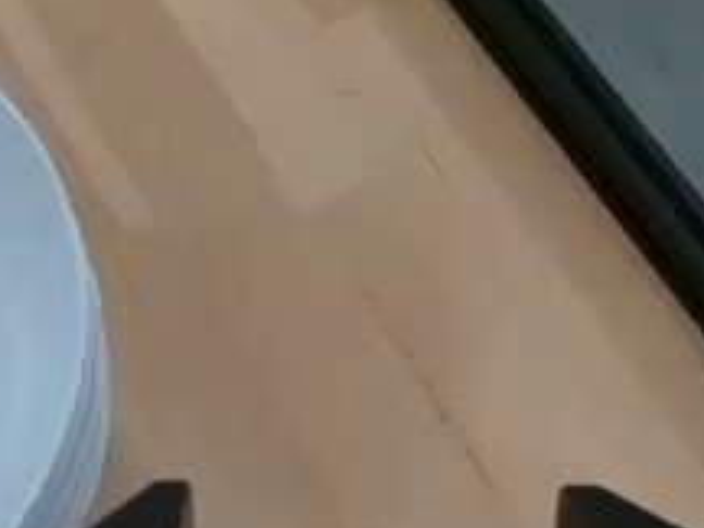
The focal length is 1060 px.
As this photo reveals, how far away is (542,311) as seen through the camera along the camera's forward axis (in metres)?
0.37

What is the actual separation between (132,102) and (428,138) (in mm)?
107

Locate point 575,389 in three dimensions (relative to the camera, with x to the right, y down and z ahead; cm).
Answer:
(7.3, 4.2, 35.8)

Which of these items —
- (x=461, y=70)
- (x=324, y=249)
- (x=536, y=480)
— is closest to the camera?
(x=536, y=480)

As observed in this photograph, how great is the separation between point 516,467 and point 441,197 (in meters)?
0.10

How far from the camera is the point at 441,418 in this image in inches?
13.63

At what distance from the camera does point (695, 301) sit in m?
0.38

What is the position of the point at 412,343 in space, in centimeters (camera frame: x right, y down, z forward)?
(1.9, 2.7, 35.6)

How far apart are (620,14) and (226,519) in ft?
4.70

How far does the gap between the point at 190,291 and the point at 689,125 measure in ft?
4.32

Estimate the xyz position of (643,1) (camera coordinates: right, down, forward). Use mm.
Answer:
(420, -378, 1631)

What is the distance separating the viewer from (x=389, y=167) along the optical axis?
1.263 feet

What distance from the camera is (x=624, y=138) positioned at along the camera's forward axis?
0.39 m

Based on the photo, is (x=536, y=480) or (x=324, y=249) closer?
(x=536, y=480)

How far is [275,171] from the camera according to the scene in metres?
0.38

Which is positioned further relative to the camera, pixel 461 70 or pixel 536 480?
pixel 461 70

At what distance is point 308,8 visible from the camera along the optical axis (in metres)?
0.41

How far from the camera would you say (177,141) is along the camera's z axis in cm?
37.6

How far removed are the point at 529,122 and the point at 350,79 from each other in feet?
0.22

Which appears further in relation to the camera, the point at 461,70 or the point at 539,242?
the point at 461,70

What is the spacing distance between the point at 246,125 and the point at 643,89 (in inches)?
50.02

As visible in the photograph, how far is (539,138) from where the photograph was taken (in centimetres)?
40.0

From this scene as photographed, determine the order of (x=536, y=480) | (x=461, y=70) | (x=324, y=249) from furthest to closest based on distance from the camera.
(x=461, y=70), (x=324, y=249), (x=536, y=480)
